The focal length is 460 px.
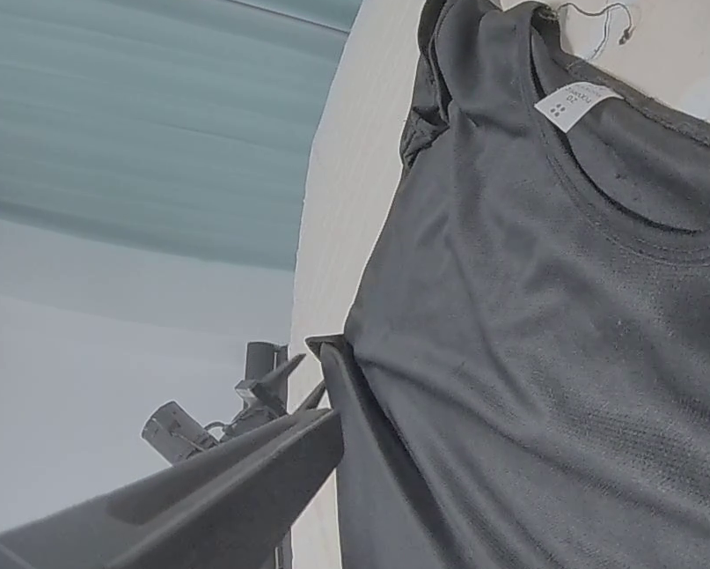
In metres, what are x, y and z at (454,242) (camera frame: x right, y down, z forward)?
(0.064, -0.026, 0.295)

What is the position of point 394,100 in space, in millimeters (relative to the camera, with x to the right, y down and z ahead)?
(40, -225, 545)

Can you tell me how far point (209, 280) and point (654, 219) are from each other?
281.3cm

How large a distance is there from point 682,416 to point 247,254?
9.177ft

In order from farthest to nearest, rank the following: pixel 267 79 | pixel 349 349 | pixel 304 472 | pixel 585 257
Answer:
1. pixel 267 79
2. pixel 349 349
3. pixel 585 257
4. pixel 304 472

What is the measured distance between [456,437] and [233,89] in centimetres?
189.9

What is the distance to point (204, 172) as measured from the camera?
2.26 m

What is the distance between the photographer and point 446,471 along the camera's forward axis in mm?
270

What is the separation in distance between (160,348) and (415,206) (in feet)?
8.27

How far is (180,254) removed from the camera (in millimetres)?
2766

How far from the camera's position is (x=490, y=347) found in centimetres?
23.5

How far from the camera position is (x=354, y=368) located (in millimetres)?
497

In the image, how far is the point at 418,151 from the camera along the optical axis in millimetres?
385

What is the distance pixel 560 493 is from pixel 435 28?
0.32 metres

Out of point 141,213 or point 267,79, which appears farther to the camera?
point 141,213

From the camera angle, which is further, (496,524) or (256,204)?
(256,204)

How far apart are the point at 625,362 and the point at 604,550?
0.07m

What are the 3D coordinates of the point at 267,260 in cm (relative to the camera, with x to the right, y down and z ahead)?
(-52.4, -13.4, 285.4)

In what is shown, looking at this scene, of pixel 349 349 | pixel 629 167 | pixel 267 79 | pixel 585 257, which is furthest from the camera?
pixel 267 79

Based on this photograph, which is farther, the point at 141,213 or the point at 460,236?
the point at 141,213

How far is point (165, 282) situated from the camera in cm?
268.3

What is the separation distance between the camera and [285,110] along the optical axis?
6.375 feet

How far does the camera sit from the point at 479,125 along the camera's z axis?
0.27 meters
